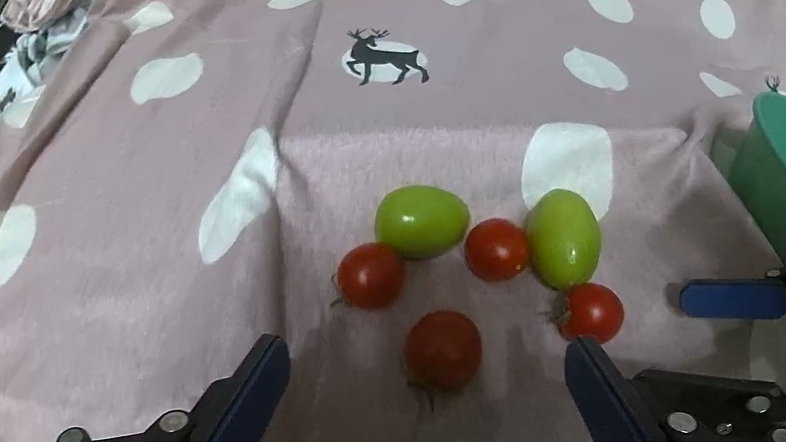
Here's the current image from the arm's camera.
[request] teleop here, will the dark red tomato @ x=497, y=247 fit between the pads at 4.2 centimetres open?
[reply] yes
